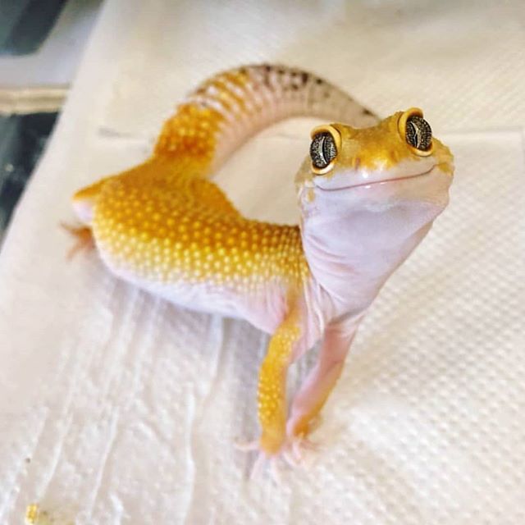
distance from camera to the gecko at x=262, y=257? approx. 191 mm
